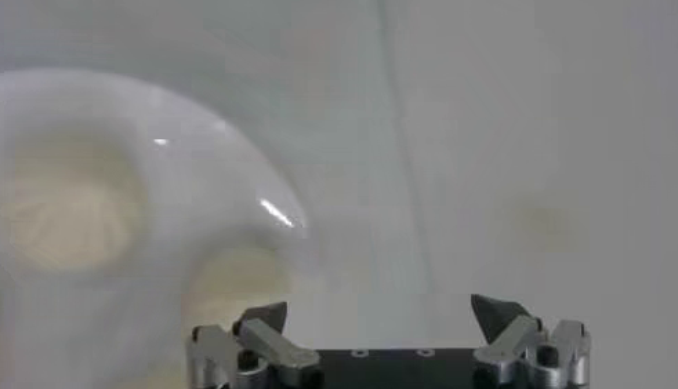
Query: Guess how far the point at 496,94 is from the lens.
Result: About 46.5 centimeters
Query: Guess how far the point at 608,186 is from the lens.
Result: About 38.9 centimeters
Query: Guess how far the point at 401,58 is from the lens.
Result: About 55.1 centimeters
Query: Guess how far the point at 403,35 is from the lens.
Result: About 54.7 centimeters
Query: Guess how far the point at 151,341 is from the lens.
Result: About 30.7 centimeters
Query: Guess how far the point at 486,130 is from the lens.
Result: About 47.2 centimeters
